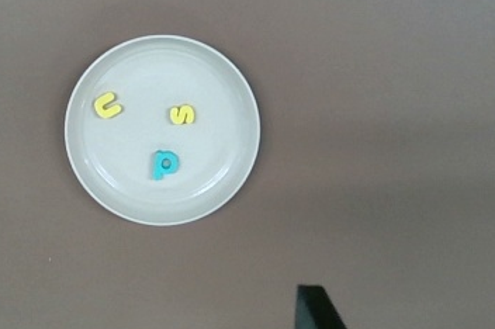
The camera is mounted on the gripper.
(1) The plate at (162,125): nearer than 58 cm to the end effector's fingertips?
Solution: Yes.
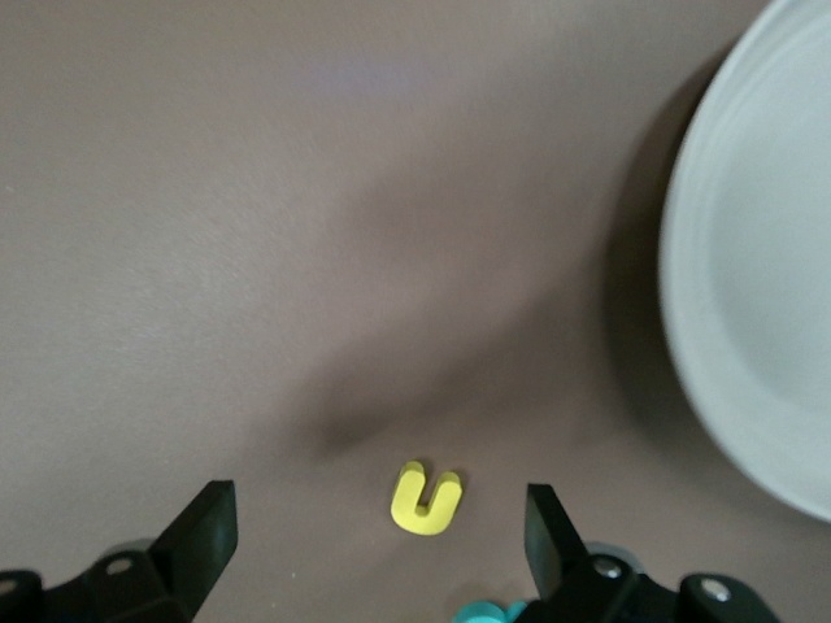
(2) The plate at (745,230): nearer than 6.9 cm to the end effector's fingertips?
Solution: No.
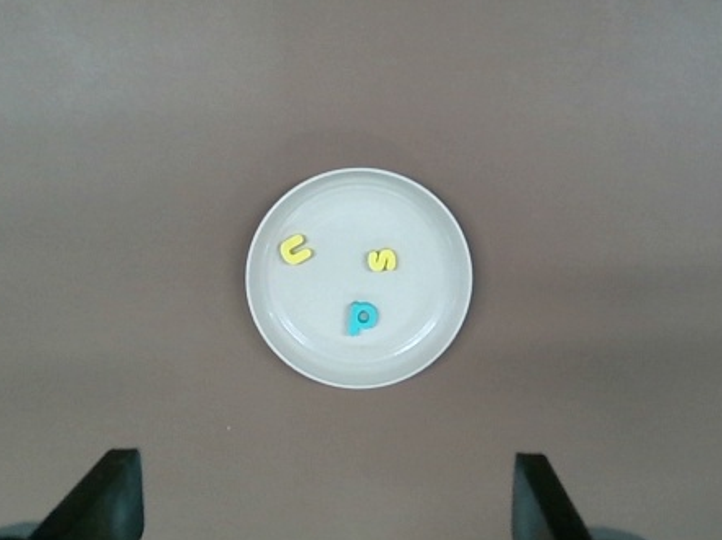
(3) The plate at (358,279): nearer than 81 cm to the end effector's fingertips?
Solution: Yes.
